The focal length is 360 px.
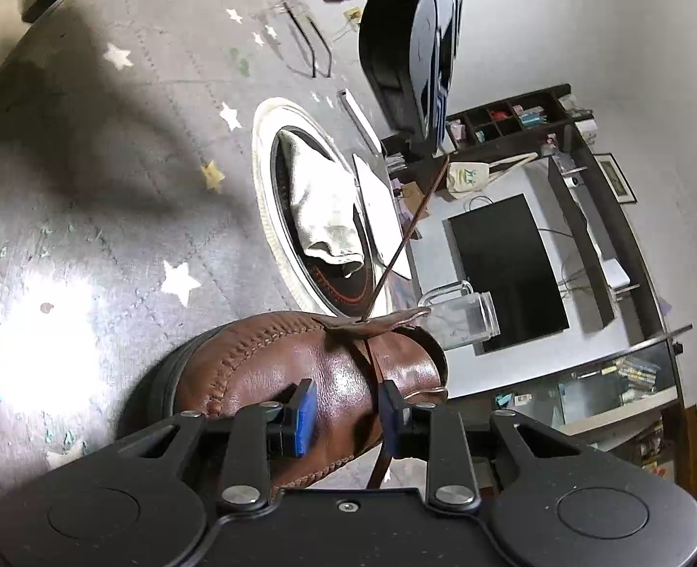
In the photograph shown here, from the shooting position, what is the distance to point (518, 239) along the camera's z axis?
2327 millimetres

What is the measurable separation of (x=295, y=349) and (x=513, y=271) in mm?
2436

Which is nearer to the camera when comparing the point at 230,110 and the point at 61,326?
the point at 61,326

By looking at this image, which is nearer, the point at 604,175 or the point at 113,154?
the point at 113,154

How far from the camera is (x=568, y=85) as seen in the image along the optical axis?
2.146 metres

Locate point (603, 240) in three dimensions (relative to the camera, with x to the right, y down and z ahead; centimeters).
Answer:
(172.0, -31.3, 201.0)

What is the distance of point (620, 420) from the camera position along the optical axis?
1451mm

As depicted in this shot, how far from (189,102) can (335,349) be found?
0.578 feet

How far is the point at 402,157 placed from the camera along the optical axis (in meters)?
2.694

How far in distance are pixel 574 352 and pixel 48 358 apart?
98.00 inches

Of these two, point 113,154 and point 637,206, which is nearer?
point 113,154

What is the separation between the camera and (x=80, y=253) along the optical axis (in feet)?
0.359

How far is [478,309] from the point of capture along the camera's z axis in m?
0.493

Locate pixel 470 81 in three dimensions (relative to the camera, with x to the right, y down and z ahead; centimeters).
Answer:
(85.6, -143.8, 219.6)

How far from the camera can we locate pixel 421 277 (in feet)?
8.620

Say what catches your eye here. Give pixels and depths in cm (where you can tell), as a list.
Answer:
- cloth (323,209)
- cooktop (271,209): 25.8 cm

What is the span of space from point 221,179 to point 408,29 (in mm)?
151

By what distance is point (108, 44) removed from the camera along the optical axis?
13.2cm
